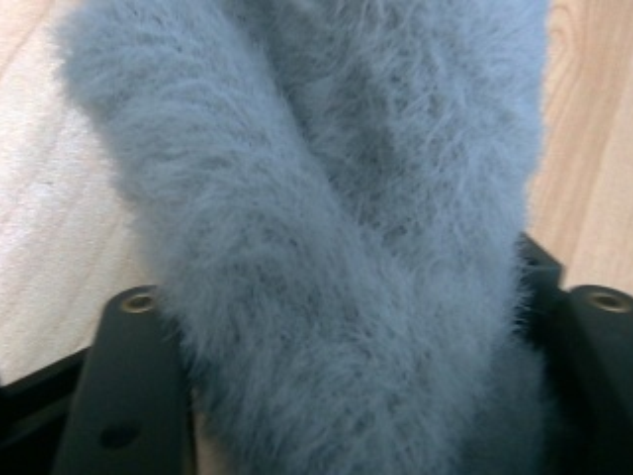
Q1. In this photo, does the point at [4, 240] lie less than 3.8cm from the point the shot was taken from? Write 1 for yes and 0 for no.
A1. 0

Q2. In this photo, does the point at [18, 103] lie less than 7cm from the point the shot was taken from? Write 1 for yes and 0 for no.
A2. 0

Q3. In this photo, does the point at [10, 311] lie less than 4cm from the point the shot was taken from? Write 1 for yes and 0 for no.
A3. 0

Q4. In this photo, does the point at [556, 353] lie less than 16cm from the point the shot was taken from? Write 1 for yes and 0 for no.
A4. 1

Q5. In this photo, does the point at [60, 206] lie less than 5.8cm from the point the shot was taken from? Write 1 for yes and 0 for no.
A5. 0

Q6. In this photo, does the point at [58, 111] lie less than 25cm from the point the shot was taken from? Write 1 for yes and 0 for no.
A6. 1

